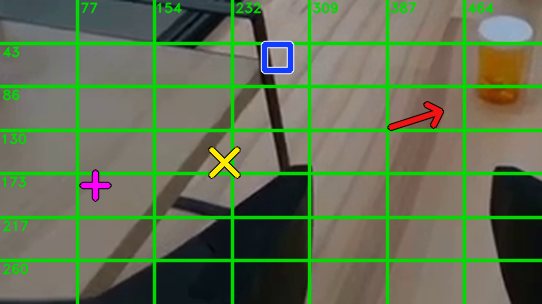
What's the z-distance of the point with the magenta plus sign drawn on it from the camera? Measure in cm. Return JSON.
{"result_cm": 26.2}
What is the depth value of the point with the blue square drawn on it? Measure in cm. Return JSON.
{"result_cm": 58.9}
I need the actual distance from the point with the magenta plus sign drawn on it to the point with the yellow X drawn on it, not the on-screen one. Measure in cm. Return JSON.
{"result_cm": 22.1}
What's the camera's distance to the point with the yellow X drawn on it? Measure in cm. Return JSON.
{"result_cm": 48.0}
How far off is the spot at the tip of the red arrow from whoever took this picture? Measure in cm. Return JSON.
{"result_cm": 48.6}
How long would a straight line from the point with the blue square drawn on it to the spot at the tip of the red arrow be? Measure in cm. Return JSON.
{"result_cm": 18.6}
